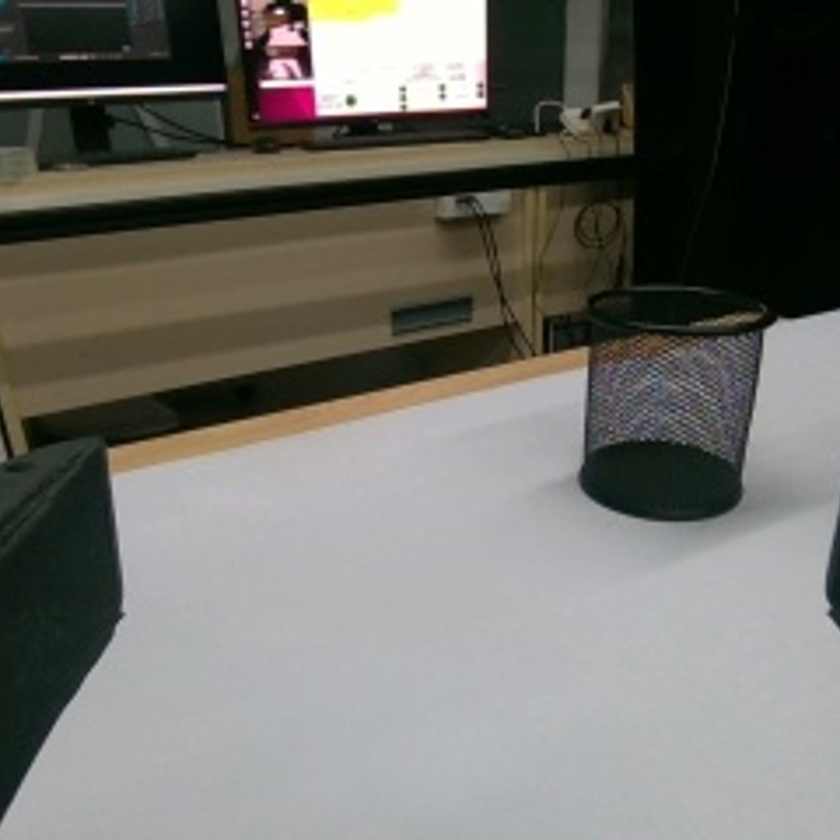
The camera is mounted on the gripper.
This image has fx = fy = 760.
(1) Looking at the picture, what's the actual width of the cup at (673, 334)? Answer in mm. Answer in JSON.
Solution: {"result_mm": 74}
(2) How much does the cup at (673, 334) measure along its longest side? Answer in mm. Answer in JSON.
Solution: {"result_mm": 123}
